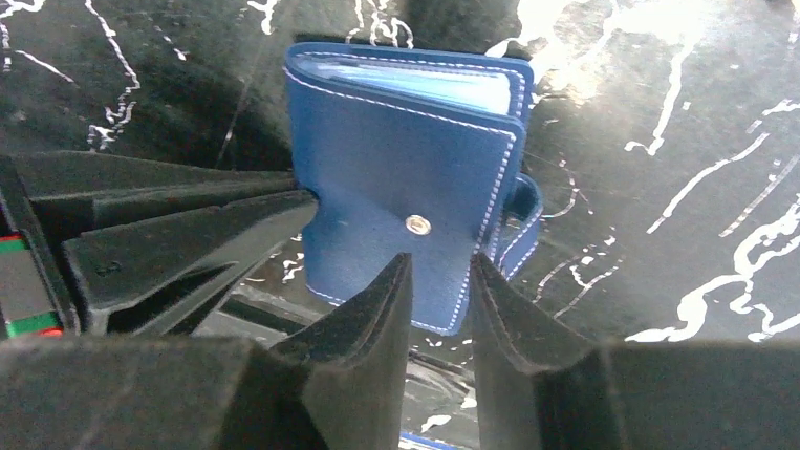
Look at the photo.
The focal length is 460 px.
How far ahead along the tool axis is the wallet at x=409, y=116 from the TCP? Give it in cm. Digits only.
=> 2.7
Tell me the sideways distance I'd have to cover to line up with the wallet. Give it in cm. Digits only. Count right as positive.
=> -0.9
